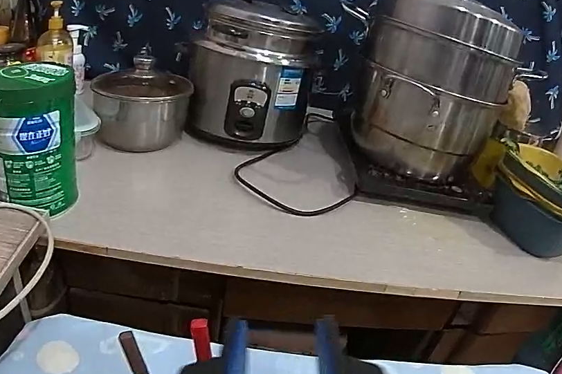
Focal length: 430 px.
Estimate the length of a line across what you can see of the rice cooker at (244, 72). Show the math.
Physical span ≈ 22.8 cm
Edges: (190, 62), (311, 86)
Span in pixels = √((311 − 190)² + (86 − 62)²) = 123 px
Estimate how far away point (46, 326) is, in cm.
41.9
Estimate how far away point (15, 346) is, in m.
0.383
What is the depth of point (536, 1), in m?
0.831
